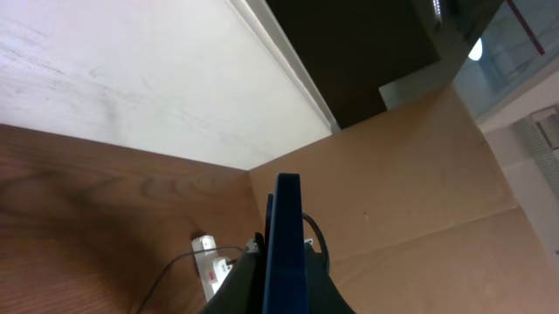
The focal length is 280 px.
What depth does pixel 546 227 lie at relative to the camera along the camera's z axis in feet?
7.984

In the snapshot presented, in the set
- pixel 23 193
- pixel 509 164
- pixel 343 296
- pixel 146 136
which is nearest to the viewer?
pixel 23 193

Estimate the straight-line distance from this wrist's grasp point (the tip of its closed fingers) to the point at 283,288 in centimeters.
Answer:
3.4

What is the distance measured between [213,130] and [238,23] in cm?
32.3

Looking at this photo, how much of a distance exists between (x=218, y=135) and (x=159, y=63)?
1.035 ft

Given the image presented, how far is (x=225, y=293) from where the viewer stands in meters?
0.063

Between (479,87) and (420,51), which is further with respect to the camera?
(479,87)

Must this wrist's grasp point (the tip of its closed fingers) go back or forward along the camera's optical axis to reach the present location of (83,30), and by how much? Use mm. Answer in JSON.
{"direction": "forward", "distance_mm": 194}

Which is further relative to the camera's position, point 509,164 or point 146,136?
point 509,164

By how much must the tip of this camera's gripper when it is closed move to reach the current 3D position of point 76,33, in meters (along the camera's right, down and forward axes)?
(-0.212, -0.162, 0.195)

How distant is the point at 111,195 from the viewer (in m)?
0.498

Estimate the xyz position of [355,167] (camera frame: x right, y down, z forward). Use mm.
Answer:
(249, 35, 952)

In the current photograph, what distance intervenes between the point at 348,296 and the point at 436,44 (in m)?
0.768

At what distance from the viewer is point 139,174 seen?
0.579 m

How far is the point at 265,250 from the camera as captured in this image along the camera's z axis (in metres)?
0.086

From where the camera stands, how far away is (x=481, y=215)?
2.625ft

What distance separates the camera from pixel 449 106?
2.867ft

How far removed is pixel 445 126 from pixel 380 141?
0.640 ft

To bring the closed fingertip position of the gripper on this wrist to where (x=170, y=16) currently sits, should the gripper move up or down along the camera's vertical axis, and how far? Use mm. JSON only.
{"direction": "up", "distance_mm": 188}

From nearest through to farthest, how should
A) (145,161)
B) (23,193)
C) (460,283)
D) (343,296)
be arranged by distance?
(23,193) < (145,161) < (460,283) < (343,296)

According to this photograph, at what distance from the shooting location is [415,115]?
35.71 inches

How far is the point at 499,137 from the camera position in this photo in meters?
2.675

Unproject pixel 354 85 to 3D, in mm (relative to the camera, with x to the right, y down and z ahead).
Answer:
(191, -188, 747)

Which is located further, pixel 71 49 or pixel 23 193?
pixel 23 193

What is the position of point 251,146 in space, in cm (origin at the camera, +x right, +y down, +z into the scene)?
(-8.7, -3.3, 83.4)

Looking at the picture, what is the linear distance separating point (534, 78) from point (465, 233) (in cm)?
178.2
